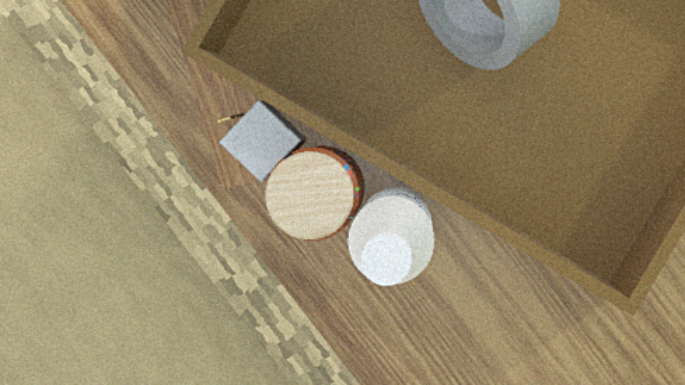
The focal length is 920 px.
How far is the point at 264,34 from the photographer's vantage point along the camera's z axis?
0.777m

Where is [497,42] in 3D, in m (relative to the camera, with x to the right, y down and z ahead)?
(0.122, -0.118, 0.717)

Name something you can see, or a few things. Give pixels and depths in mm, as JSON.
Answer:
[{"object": "jar", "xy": [314, 192], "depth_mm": 681}, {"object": "bottle", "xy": [391, 237], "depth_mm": 553}, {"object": "block", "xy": [262, 139], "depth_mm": 739}]

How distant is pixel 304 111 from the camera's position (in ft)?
2.317

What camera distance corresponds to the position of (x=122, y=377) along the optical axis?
105.3 centimetres

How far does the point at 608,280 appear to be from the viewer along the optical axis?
767 millimetres

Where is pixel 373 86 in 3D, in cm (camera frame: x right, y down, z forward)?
(2.6, -8.9, 77.2)

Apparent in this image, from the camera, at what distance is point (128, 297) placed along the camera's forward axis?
3.990 ft

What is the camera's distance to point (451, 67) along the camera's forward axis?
2.511ft

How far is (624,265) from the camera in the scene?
754 millimetres

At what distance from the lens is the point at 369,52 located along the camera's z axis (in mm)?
770
